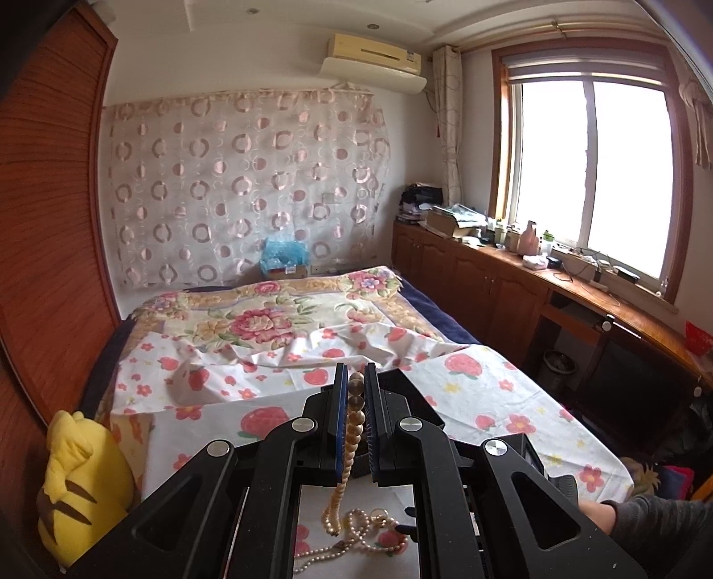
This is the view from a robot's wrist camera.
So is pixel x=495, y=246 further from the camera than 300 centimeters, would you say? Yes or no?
No.
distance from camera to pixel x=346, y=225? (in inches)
86.1 inches.
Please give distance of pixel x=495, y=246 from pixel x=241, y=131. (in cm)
196.7 centimeters.
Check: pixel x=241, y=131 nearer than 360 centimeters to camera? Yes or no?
Yes.
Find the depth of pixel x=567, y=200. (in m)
1.347 meters.
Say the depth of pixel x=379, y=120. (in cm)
189.9 centimeters.
